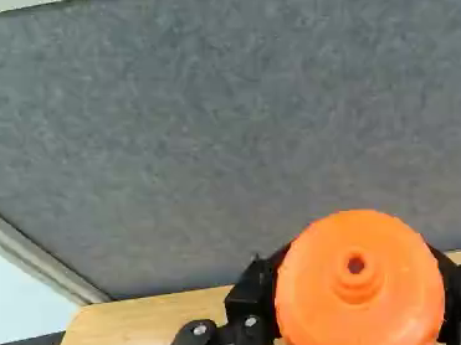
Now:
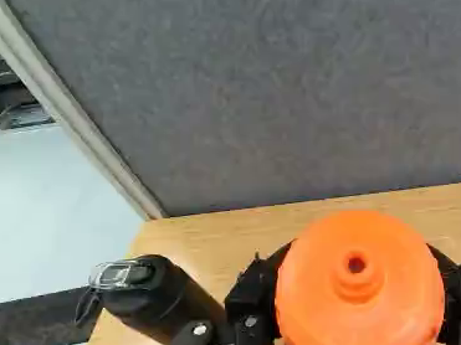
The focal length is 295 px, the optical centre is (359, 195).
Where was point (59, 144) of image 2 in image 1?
hidden
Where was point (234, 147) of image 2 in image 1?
[178, 226]
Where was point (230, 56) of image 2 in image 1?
[154, 129]
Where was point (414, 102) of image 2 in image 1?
[407, 170]
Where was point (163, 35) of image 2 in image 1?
[54, 108]
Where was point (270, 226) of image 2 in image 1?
hidden
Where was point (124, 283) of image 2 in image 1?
out of view
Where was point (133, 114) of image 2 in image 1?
[39, 199]
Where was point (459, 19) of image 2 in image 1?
out of view
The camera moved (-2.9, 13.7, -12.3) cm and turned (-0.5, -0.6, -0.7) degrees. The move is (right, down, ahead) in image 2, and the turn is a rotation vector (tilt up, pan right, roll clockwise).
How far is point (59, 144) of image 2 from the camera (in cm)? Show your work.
Match in image 1: hidden, so can't triangulate
Depth by eye ≈ 216.2 cm
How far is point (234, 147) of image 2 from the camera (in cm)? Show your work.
Match in image 1: (178, 226)
Lens distortion: small
Corrected for the turn = (178, 226) rotated by (0.5, 0.6, 0.7) degrees = (182, 221)
Shift in y = 221 - 147 = 74 px
Pixels from centre = 221 - 195 = 26 px
Depth = (focal length · move down - pixels from centre · move ahead) / shift = (295 · 13.7 - 26 · (-12.3)) / 74 = (4041.5 - (-319.8)) / 74 = 4361.3 / 74 = 58.9 cm
